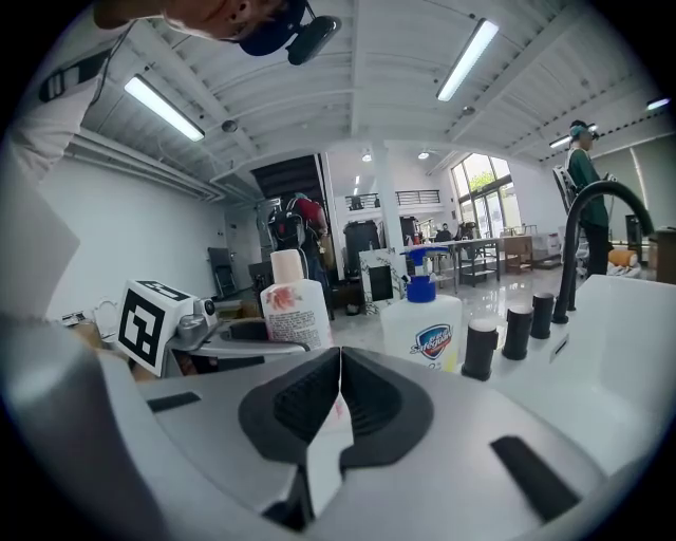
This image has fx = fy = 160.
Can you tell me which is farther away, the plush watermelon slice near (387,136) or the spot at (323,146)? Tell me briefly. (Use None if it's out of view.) None
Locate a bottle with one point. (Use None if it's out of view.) (294,308)
